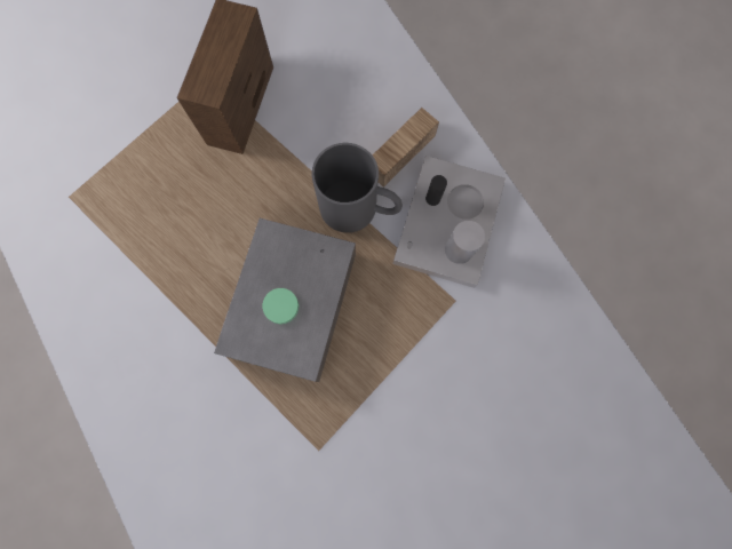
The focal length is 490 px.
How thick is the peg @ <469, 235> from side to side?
1.6 inches
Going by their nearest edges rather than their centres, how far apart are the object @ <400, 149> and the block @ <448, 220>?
0.6 inches
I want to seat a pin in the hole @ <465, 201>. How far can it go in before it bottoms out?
0.3 inches
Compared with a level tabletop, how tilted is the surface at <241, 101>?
90°
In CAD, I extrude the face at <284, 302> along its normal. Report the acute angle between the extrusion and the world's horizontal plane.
90°
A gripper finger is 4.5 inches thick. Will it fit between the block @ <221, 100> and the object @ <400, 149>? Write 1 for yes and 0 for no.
1
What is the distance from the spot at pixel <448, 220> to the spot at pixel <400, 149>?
4.7 inches
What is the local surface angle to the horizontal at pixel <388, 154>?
0°
